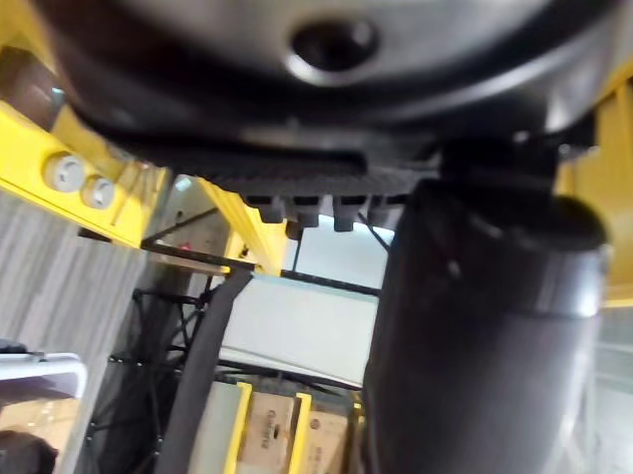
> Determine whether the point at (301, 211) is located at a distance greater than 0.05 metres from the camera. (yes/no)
Yes.
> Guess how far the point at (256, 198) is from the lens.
Roughly 0.092 metres.
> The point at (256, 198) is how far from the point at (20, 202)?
Looks like 1.230 metres.
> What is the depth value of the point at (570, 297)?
It's about 0.041 metres away.
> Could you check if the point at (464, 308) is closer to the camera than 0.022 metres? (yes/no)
No.
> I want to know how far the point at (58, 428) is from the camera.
Somewhere near 0.425 metres.
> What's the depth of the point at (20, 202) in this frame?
0.946 metres from the camera.
